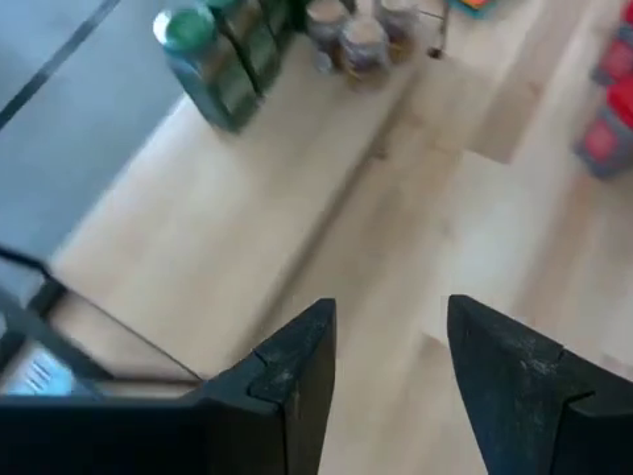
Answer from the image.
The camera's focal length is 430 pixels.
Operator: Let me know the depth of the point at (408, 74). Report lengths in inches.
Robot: about 16.0 in
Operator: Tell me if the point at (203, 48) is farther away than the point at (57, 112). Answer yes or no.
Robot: no
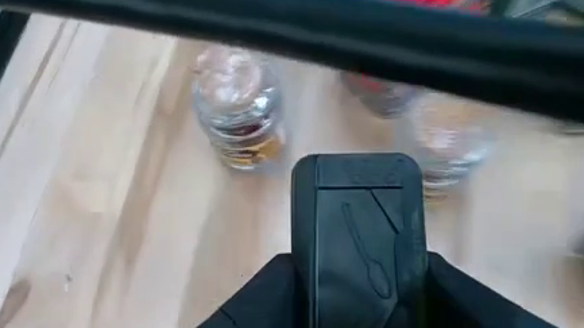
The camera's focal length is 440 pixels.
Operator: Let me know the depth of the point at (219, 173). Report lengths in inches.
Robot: about 9.2 in
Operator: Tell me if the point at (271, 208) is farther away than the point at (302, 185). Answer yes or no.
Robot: yes
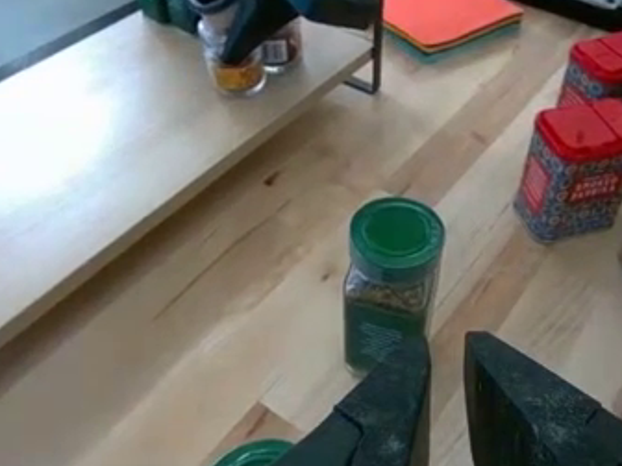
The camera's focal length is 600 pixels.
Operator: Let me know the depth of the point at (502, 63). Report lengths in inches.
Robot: about 21.9 in
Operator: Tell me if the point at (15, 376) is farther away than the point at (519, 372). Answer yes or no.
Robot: yes
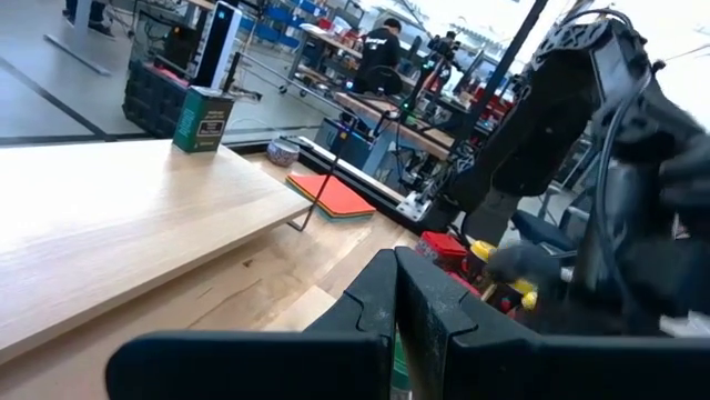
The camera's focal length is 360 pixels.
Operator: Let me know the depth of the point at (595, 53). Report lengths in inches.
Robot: about 16.5 in
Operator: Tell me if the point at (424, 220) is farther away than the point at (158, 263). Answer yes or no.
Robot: yes
